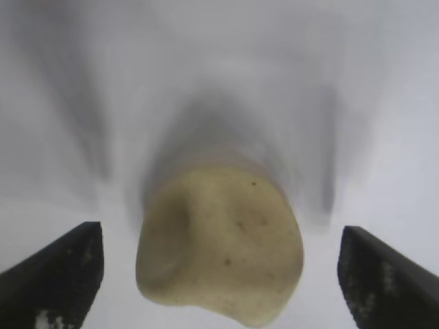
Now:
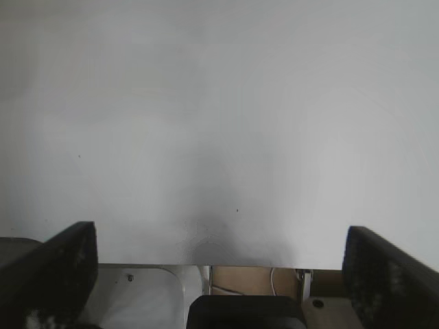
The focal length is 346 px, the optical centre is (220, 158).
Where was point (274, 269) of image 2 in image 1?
out of view
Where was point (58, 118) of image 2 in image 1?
out of view
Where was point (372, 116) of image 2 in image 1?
out of view
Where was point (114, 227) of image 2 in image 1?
out of view
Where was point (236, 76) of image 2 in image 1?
out of view
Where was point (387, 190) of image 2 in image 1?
out of view
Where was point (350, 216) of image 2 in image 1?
out of view
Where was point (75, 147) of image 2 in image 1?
out of view
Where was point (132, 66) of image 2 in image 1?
out of view
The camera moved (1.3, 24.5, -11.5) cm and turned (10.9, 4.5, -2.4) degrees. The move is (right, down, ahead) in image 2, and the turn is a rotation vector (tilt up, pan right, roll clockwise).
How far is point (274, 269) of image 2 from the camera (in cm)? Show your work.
In image 1: out of view, so can't triangulate
Estimated depth ≈ 35.1 cm
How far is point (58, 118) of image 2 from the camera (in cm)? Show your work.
In image 1: out of view, so can't triangulate
Estimated depth ≈ 30.3 cm
